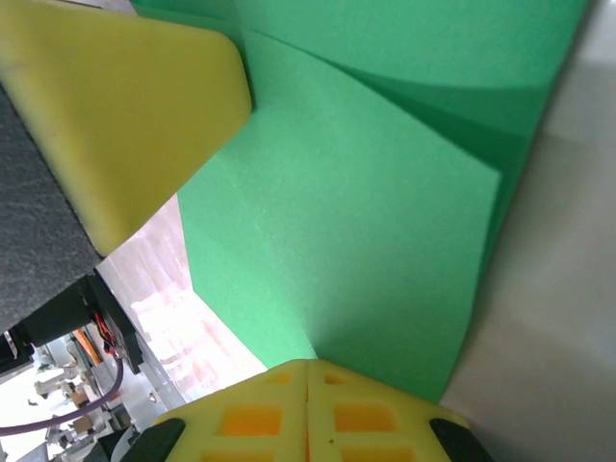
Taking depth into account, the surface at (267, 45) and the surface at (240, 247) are 0.053 m apart.
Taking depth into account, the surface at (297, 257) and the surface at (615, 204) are 0.057 m apart.
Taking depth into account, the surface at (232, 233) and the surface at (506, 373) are 0.072 m apart.
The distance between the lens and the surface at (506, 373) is 0.053 m.
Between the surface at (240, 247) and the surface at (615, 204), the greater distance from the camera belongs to the surface at (240, 247).
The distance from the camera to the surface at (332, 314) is 0.081 m.
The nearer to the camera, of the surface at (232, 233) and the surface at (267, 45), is the surface at (267, 45).
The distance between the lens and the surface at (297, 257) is 0.083 m.
